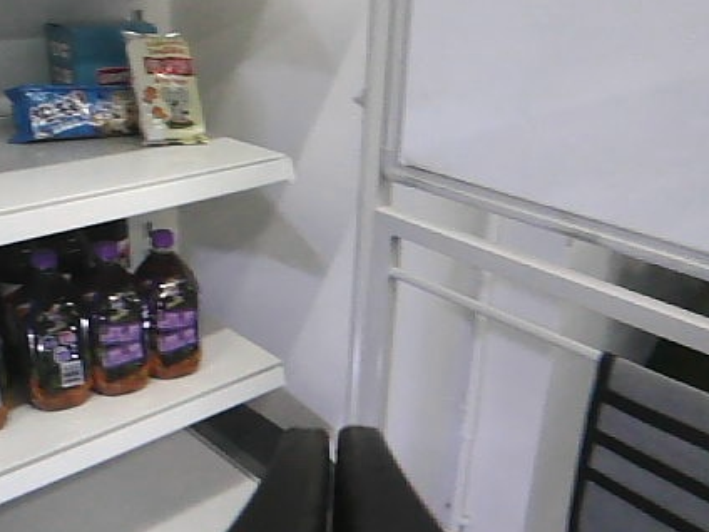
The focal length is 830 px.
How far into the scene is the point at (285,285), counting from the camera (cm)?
around 146.7 cm
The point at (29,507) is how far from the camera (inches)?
around 48.4 in
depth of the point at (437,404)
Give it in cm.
around 124.6 cm
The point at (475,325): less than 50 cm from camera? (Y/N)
N
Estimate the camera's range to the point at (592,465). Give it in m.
around 0.708 m
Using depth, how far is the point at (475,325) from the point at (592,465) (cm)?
around 45.1 cm
